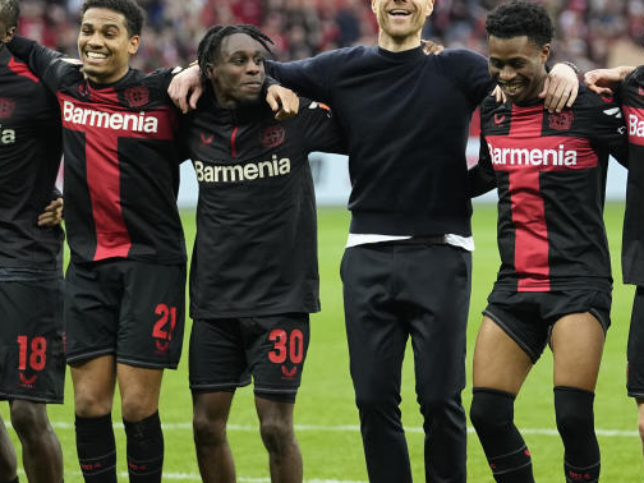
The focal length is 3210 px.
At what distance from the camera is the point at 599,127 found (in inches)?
482

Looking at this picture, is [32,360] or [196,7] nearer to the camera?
[32,360]

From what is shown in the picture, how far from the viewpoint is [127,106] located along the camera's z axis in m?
13.0

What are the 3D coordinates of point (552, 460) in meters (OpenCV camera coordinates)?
(1.34, 1.27, 18.57)

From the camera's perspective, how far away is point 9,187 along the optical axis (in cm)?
1351

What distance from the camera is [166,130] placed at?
42.8ft

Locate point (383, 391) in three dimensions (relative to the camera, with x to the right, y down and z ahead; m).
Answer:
(0.24, 0.59, 12.53)

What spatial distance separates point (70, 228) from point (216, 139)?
0.74 m

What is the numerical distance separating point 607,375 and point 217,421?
12.0 meters

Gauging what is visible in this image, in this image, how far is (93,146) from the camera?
13.0 metres

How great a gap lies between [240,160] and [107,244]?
2.18 ft

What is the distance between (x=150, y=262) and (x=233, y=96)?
2.49 ft

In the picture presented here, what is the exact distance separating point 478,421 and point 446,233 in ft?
2.69

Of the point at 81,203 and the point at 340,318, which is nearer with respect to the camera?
the point at 81,203

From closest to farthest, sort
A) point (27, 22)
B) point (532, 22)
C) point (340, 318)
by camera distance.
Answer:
1. point (532, 22)
2. point (340, 318)
3. point (27, 22)

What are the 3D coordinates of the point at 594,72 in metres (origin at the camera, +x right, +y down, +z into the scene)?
(1.09, -0.68, 12.81)

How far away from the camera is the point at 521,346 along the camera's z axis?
12349 millimetres

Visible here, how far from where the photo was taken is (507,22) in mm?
12179

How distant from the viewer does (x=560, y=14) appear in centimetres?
5706

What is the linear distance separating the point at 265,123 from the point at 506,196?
1.06m

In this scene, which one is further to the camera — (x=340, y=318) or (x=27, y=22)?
(x=27, y=22)

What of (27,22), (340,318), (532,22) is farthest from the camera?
(27,22)

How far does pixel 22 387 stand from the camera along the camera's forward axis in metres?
13.2
